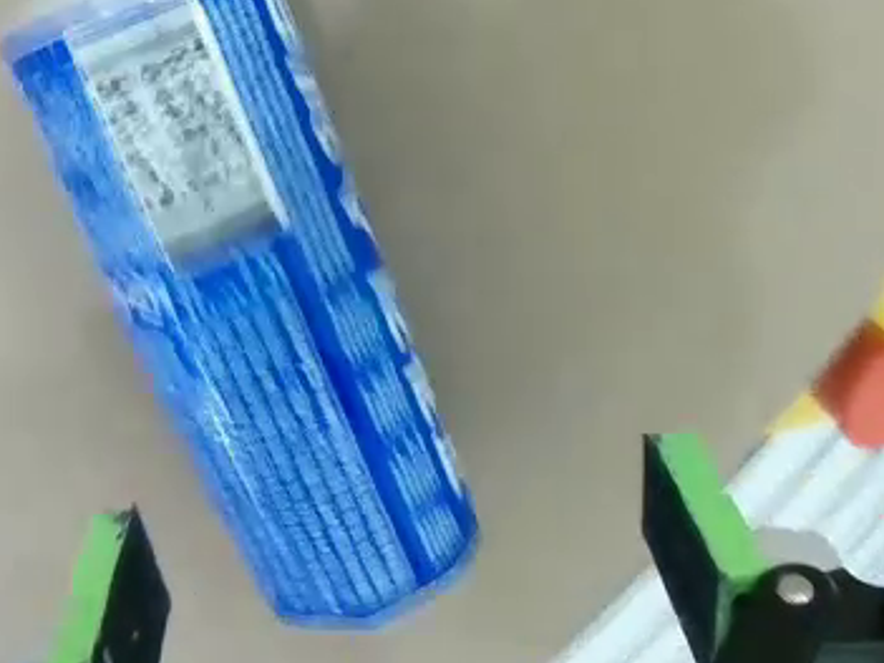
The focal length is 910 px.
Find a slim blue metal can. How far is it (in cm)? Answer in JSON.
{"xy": [243, 270], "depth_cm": 15.5}
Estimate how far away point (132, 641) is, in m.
0.12
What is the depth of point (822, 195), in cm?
20.9
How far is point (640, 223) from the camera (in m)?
0.21
